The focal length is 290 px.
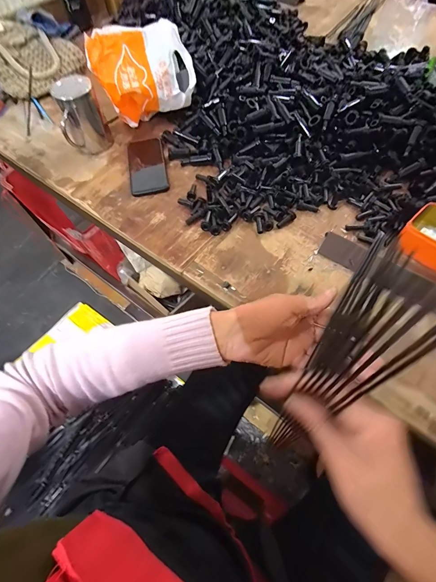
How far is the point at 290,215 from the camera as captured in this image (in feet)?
1.721

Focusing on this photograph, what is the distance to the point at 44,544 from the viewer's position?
0.196m

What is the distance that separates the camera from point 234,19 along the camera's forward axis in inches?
29.22

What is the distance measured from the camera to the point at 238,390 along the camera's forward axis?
505 mm

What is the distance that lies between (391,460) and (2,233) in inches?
70.19

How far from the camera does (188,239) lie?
1.693ft

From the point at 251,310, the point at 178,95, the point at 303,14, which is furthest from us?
the point at 303,14

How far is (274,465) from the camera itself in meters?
0.956

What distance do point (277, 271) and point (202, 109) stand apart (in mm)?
396

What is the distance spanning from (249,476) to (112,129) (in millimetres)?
1070

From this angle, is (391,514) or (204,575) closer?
(391,514)

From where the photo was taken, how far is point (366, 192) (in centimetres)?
53.0

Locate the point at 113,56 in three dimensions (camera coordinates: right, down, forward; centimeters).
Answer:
(-20.4, -45.6, 56.9)

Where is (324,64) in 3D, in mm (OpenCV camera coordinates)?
(236, -503, 654)

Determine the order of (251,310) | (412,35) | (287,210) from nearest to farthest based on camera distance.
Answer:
1. (251,310)
2. (287,210)
3. (412,35)

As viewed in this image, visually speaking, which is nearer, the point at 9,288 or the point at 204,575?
the point at 204,575

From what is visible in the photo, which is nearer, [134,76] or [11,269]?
[134,76]

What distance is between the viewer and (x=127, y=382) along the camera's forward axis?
321mm

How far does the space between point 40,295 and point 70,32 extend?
1.038m

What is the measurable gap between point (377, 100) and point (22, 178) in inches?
38.40

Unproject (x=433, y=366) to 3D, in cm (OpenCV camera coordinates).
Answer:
(28.8, 10.1, 39.7)

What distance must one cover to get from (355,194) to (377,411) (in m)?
0.419

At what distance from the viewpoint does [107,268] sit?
118.8cm
